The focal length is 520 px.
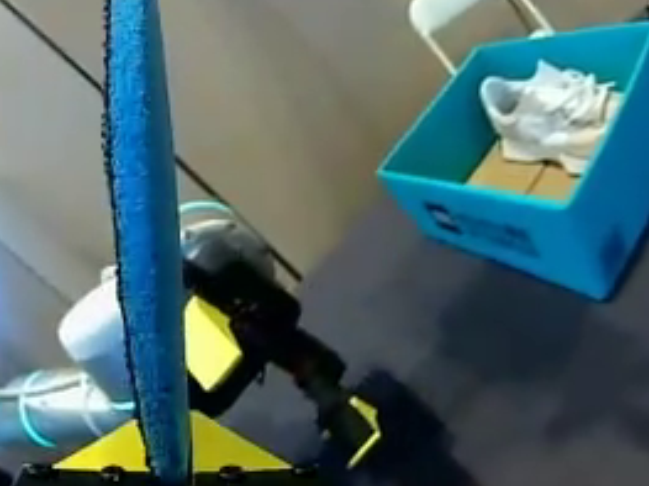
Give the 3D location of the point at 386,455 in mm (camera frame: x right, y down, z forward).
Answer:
(84, 246, 577)

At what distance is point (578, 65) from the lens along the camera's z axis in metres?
0.652

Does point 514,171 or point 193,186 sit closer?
point 514,171

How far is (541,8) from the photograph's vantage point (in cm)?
188.1

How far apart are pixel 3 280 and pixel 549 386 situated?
196.2 cm

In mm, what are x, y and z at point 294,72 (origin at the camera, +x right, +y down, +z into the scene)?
(-93, -640, 1897)

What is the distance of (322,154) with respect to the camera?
6.390 ft

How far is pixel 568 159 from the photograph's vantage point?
0.656 meters

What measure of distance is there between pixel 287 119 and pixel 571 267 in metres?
1.479

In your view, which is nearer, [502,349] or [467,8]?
[502,349]

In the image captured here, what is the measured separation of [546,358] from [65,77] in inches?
59.37

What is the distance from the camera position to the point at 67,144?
5.028ft

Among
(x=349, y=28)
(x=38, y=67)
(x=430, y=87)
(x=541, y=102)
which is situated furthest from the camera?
(x=430, y=87)

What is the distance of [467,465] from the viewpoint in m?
0.496

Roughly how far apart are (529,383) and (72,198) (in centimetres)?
160.7

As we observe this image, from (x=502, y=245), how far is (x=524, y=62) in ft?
1.037

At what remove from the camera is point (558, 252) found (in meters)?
0.519

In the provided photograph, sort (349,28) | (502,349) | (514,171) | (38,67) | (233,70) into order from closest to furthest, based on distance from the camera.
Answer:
(502,349)
(514,171)
(38,67)
(233,70)
(349,28)

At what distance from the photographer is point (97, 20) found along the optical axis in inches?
56.88

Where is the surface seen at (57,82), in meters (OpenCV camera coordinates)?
(-0.814, -0.512, 1.415)

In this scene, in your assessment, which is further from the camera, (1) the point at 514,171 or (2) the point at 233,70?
(2) the point at 233,70

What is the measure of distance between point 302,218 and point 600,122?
1362mm

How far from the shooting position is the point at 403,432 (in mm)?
587
